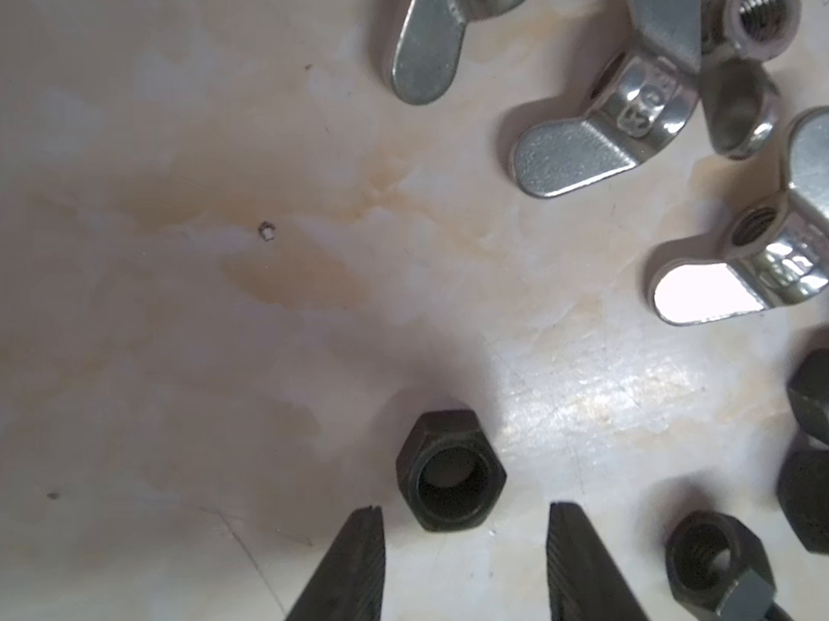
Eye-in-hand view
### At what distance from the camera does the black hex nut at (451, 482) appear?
about 11.2 cm

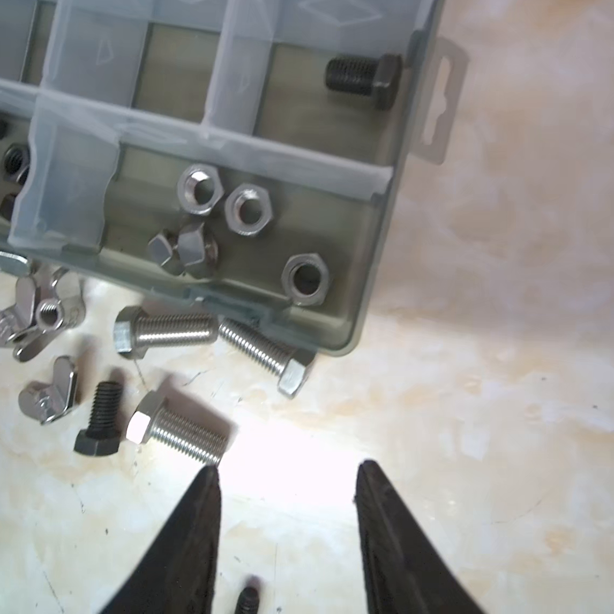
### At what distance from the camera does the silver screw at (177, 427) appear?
about 18.8 cm

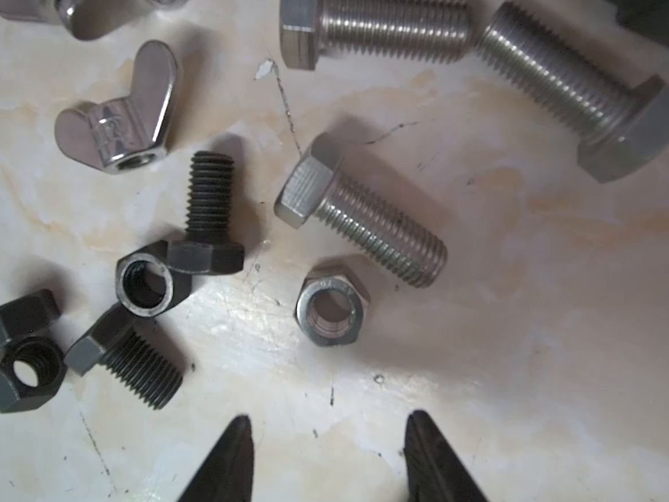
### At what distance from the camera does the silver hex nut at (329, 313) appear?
about 12.7 cm

